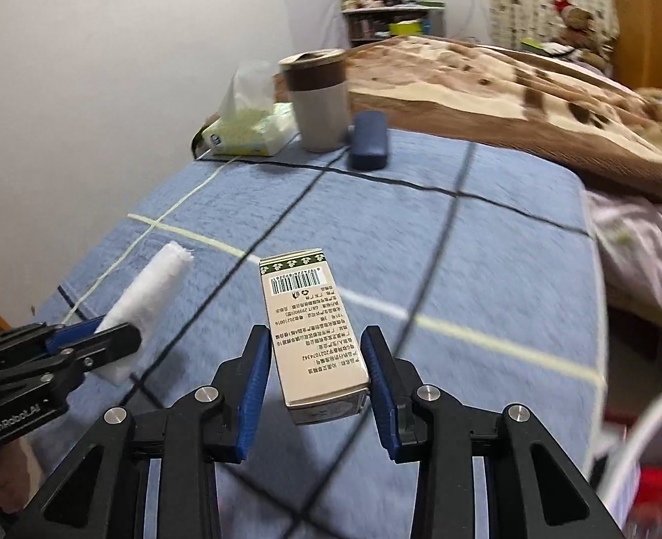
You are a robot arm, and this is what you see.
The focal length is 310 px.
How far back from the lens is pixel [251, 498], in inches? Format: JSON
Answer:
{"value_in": 6.0}
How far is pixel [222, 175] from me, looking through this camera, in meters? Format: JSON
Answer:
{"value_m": 0.427}
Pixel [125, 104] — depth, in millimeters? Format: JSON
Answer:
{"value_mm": 927}
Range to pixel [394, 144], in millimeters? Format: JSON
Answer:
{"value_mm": 403}
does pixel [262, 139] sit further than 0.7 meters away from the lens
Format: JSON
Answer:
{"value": false}
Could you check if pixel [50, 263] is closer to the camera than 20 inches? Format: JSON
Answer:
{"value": false}
